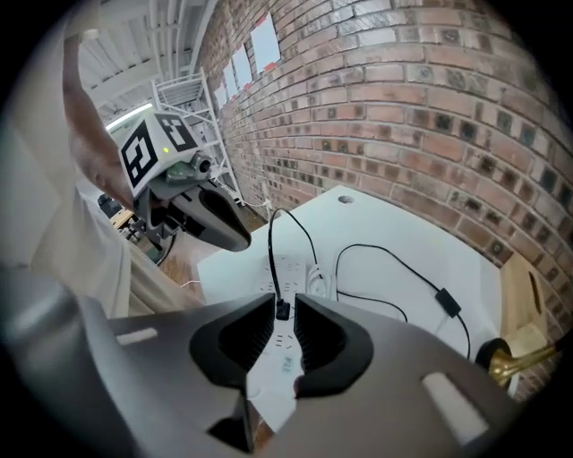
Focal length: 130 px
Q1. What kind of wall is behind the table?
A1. The wall behind the table is made of exposed red brick.

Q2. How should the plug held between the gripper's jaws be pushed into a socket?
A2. Hold it firmly by its body, line it up with the socket, and push it straight in without forcing it.

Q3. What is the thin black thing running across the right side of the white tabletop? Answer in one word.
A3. Cable

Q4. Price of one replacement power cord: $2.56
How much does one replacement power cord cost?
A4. One replacement power cord costs $2.56.

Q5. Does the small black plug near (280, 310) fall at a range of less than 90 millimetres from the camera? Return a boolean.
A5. false

